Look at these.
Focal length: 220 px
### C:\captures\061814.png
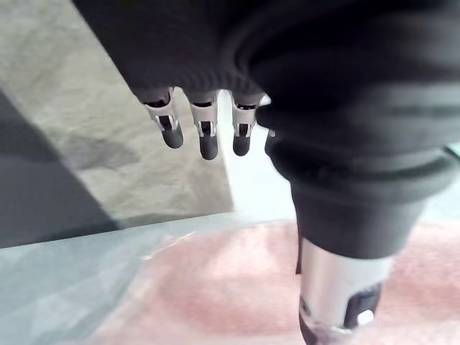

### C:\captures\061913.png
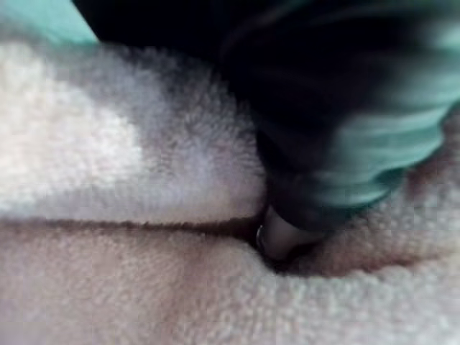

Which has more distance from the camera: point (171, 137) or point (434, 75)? Point (171, 137)
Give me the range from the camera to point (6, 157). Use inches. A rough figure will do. Roughly 3 inches
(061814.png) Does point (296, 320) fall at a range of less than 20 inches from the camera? Yep
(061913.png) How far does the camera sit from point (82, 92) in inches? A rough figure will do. Roughly 3 inches
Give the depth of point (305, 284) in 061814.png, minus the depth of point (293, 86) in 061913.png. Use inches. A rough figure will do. 1 inch
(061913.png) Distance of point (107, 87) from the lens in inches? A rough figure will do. Roughly 3 inches
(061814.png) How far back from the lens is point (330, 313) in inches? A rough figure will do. Roughly 3 inches
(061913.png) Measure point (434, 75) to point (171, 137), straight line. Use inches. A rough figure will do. Roughly 3 inches
